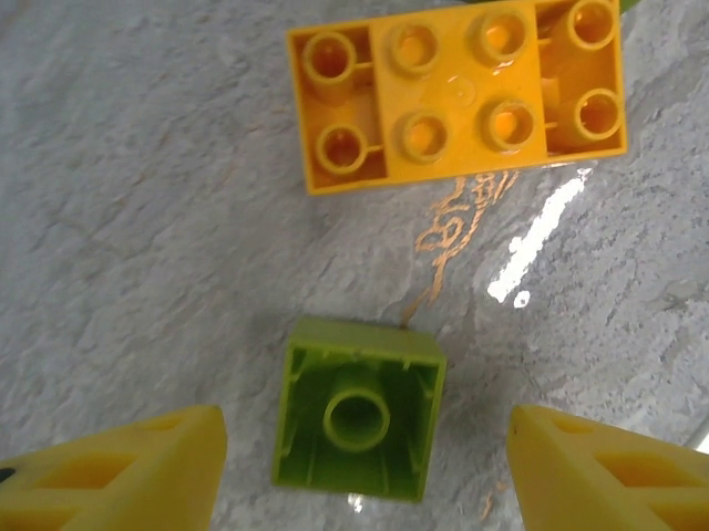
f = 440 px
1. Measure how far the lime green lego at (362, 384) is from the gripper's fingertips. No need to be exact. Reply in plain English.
The Euclidean distance from the gripper fingertips to the lime green lego at (362, 384) is 1 cm.
